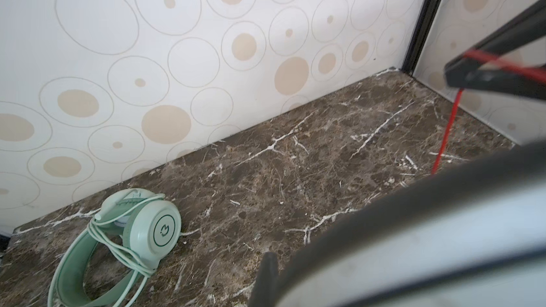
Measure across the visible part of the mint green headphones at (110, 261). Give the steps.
Physical span ≈ 15.3 cm
Opposite edges: (76, 237), (144, 286)
Span in the image = sqrt((144 - 76)^2 + (286 - 237)^2) = 84 px
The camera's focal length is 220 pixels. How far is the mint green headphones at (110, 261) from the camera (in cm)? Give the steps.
Distance = focal length * physical span / span in the image = 220 * 15.3 / 84 = 40.1 cm
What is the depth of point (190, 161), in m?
0.56
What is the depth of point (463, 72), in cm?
17.4
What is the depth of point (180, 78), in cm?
46.7
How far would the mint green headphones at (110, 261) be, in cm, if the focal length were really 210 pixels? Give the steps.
Distance = focal length * physical span / span in the image = 210 * 15.3 / 84 = 38.2 cm
